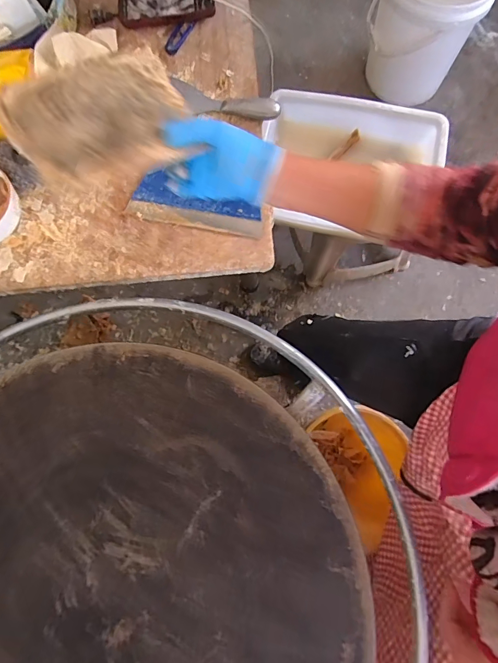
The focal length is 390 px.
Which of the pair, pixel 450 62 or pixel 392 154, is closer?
pixel 392 154

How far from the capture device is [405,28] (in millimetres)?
888

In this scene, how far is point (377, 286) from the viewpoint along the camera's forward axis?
1055 millimetres

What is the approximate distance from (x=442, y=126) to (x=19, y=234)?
74.3cm

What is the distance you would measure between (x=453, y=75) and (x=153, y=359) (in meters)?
1.279

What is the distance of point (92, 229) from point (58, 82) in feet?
0.677

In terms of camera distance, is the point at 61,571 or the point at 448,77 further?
the point at 448,77

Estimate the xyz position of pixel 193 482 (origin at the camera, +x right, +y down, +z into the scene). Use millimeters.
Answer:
(-60, 167, 470)

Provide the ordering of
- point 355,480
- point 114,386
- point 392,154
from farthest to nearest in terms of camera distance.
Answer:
point 355,480 > point 392,154 > point 114,386

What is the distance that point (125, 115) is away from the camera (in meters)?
0.356

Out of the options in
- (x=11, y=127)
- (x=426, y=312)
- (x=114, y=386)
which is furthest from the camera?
(x=426, y=312)

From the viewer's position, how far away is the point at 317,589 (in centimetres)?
44.2

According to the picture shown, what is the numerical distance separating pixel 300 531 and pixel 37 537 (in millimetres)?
287

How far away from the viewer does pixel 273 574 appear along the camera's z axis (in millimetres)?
447

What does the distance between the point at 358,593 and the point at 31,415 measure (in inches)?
16.48

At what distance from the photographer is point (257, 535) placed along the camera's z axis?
455 millimetres

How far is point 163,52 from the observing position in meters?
0.611

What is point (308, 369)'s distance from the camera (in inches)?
20.49

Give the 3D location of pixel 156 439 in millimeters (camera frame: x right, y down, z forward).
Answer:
(-104, 121, 478)

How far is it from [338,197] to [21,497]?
0.483 m

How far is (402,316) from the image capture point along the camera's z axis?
1.076 m

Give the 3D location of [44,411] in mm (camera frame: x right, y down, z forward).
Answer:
(-238, 88, 492)

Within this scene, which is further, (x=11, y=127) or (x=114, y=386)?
(x=114, y=386)
